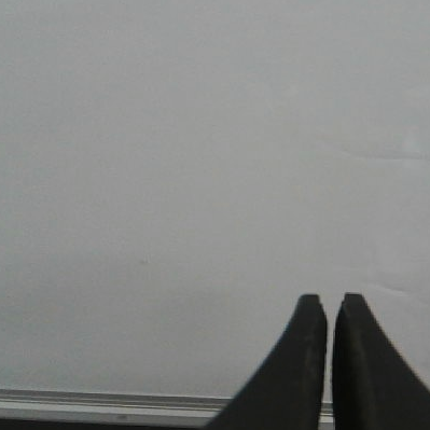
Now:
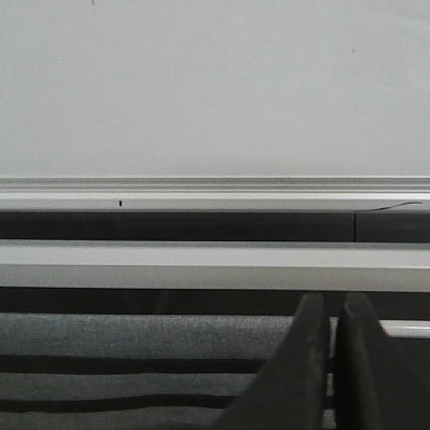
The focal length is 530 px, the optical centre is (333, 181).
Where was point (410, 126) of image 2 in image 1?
hidden
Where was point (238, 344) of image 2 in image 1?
out of view
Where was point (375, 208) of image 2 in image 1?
out of view
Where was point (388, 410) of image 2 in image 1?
on the gripper
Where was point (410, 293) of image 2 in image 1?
out of view
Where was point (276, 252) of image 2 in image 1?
out of view
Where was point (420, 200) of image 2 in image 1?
out of view
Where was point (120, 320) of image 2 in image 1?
out of view
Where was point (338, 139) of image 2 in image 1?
hidden
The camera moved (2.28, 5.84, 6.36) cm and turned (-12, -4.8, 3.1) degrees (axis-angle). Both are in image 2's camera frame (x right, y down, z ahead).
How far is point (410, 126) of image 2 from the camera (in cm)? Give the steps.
In image 1: hidden, so can't triangulate
Depth by eye: about 23.4 cm
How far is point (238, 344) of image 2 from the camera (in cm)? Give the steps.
In image 1: out of view, so can't triangulate
Depth by eye: about 31.4 cm
